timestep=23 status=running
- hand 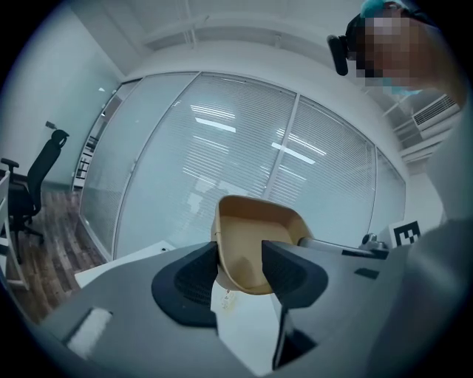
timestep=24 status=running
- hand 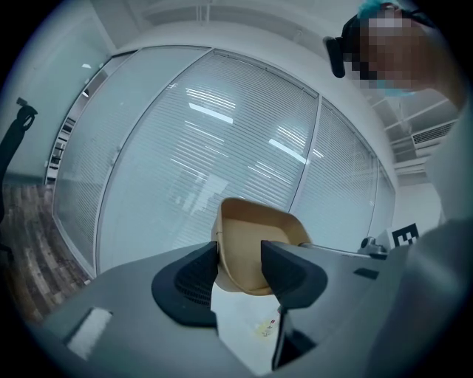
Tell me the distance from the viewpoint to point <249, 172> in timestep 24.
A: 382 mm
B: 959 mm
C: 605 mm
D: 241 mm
C: 605 mm
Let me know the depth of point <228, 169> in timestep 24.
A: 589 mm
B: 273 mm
A: 589 mm
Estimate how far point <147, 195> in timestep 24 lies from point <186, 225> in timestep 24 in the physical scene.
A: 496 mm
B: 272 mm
B: 272 mm
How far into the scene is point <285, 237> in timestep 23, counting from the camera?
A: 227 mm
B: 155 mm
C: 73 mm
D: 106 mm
B: 155 mm
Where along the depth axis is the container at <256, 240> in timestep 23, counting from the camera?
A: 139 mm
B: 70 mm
A: 139 mm
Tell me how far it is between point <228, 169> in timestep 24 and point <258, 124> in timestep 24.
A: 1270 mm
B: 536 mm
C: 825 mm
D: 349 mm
D: 349 mm
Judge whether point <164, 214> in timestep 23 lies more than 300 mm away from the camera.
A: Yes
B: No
A: Yes
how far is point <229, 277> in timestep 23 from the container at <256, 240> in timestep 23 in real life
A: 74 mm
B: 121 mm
A: 74 mm
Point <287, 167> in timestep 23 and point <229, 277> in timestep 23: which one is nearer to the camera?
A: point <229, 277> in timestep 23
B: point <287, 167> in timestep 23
A: point <229, 277> in timestep 23
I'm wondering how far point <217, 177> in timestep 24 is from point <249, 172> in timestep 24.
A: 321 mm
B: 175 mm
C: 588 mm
B: 175 mm
